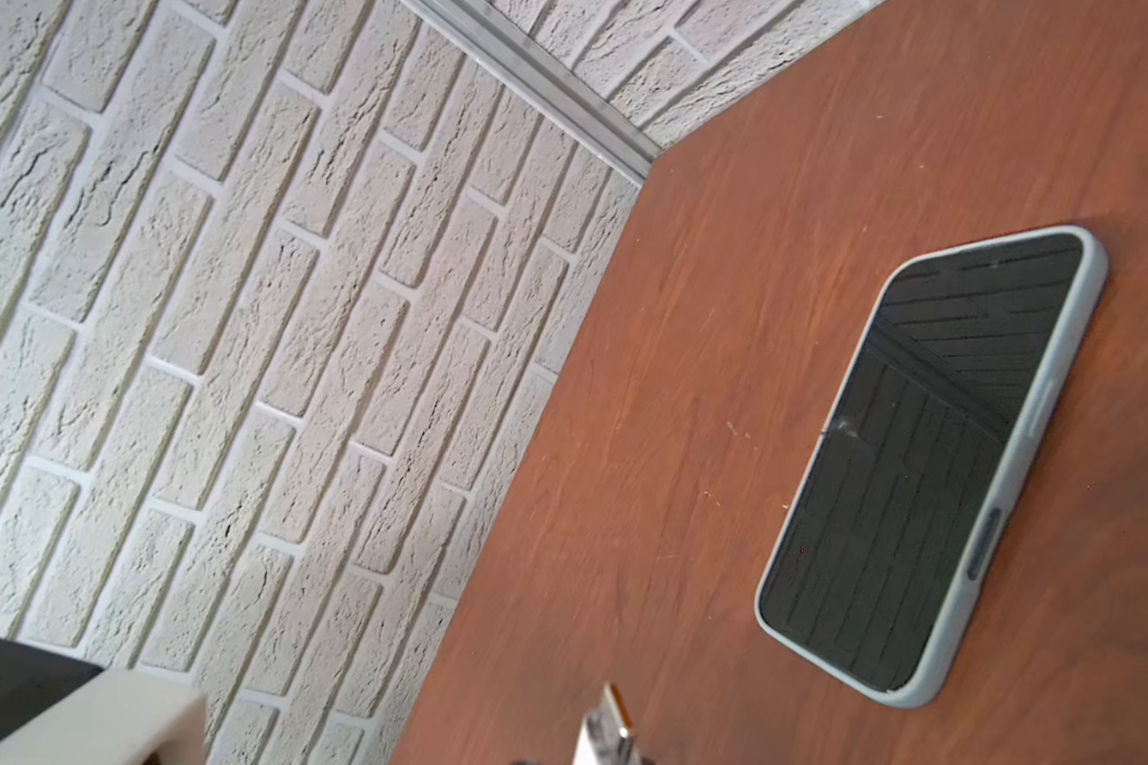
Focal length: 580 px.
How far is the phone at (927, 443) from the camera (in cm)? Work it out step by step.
Actual span: about 15.4 cm
Edge pixels: (834, 675), (1011, 235)
Span in the image = sqrt((1011 - 834)^2 + (675 - 235)^2) = 474 px
Distance = focal length * actual span / span in the image = 580 * 15.4 / 474 = 18.8 cm
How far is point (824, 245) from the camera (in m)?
0.31
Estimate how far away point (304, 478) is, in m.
0.58
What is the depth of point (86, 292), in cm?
49.0
